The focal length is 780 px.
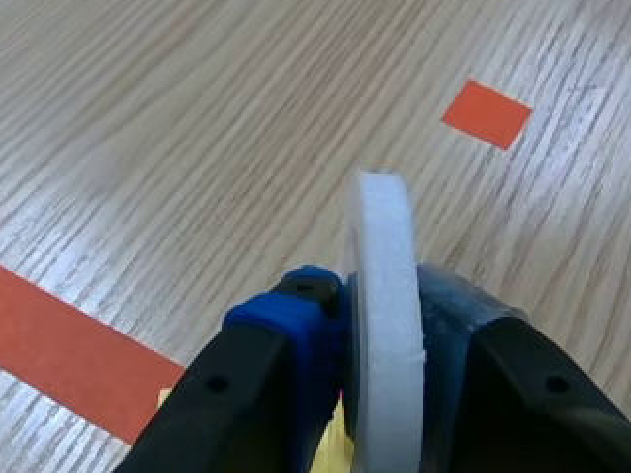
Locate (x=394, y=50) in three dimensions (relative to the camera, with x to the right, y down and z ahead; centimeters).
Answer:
(2.2, -5.3, 22.5)

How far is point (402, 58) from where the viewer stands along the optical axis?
0.732ft

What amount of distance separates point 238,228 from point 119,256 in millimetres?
28

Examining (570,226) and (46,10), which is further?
(46,10)

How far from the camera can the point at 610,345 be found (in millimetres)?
172

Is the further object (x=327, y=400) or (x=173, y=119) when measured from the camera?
(x=173, y=119)

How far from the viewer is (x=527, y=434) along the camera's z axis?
0.357ft

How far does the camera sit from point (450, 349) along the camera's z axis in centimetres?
13.0

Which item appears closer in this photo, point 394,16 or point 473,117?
point 473,117

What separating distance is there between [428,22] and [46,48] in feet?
0.361

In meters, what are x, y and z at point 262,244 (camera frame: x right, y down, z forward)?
(-0.013, 0.002, 0.184)

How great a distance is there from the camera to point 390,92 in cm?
21.5

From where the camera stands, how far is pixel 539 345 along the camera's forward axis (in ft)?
0.402

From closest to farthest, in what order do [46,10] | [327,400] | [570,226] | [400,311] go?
[400,311], [327,400], [570,226], [46,10]

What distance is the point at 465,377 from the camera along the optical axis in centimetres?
12.7

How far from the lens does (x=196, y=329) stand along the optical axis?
0.170 metres

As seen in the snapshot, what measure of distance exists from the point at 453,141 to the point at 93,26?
10.8cm

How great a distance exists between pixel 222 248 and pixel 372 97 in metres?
0.063

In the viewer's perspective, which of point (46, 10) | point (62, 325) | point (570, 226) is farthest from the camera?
point (46, 10)

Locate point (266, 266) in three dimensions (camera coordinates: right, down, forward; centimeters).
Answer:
(-1.2, 0.7, 18.0)

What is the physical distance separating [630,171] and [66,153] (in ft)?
0.474

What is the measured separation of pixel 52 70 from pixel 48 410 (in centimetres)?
10.1

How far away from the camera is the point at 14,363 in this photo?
0.534 feet
